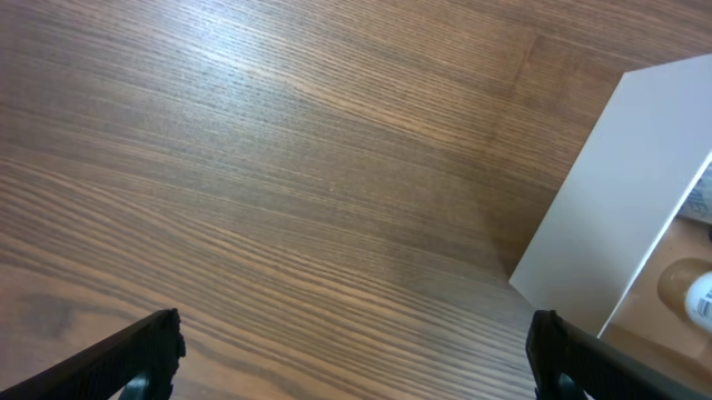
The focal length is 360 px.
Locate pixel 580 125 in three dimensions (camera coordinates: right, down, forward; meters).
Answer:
(0.173, -0.059, 0.279)

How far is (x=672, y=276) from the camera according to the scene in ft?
0.973

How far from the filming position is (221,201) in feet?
0.968

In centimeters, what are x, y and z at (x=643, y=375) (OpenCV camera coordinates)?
(4.9, 3.0, 6.1)

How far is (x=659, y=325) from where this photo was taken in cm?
30.7

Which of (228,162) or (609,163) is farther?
(228,162)

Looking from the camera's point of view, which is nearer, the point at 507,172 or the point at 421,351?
the point at 507,172

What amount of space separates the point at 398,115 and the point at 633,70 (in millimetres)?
181

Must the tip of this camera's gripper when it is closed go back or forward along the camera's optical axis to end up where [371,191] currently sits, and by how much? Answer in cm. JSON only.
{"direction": "forward", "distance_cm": 19.7}

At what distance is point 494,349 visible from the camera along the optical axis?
1.033ft

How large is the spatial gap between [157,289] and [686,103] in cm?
40.3

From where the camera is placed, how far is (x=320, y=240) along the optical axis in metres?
0.300

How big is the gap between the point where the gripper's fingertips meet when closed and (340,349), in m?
0.243

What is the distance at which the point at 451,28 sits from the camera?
0.881 feet

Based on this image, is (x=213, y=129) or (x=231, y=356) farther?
(x=231, y=356)

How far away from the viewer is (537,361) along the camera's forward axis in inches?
3.58

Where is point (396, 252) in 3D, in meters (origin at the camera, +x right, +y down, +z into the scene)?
(0.032, 0.043, 0.301)

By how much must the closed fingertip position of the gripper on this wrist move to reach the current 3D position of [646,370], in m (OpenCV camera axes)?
(0.052, -0.004, -0.032)

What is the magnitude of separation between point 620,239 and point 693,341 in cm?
19.1

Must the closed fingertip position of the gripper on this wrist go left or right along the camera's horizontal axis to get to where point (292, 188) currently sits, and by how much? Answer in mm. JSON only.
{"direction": "left", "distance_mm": 52}

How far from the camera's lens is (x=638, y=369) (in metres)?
0.063

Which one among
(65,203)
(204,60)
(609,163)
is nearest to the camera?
(609,163)

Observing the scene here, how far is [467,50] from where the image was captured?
27.1 centimetres

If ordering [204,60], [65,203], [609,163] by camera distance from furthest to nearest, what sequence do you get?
[65,203] → [204,60] → [609,163]

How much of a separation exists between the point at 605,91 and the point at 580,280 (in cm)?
15.0

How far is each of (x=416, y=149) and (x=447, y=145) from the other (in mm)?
25

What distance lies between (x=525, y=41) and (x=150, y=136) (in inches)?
11.78
